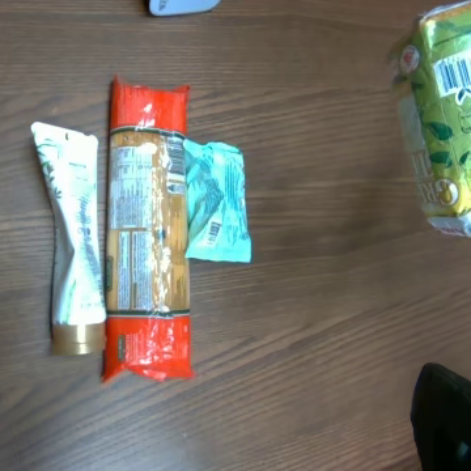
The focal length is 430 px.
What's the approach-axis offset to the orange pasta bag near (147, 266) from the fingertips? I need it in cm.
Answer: 28 cm in the pointing direction.
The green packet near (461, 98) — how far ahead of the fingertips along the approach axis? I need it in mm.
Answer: Around 186 mm forward.
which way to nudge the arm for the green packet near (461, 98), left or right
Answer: Right, no doubt.
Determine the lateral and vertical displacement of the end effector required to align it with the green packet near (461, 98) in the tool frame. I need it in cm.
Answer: The alignment correction needed for the green packet near (461, 98) in the tool frame is 16 cm right and 4 cm up.
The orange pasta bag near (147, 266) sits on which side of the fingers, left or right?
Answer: For the orange pasta bag near (147, 266), it's left.
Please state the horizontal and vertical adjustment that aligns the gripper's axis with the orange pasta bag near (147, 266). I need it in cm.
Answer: It's 3 cm left and 13 cm down in the gripper's frame.
